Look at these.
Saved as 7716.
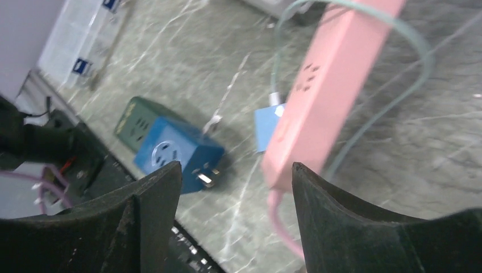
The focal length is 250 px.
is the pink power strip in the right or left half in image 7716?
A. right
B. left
A.

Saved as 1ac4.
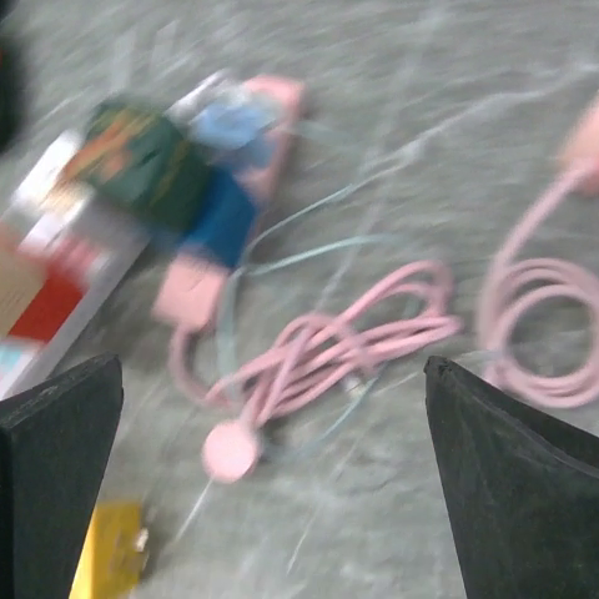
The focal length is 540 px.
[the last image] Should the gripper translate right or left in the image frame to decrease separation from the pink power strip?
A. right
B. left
B.

